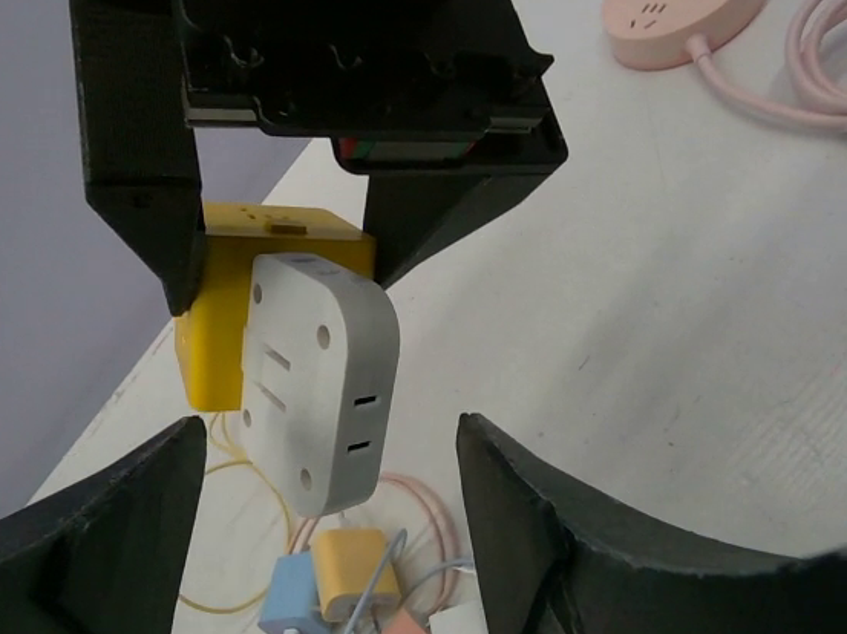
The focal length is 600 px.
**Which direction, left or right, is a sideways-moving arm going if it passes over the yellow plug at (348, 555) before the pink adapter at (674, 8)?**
right

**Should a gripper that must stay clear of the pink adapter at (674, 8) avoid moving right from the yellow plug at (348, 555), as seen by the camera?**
yes

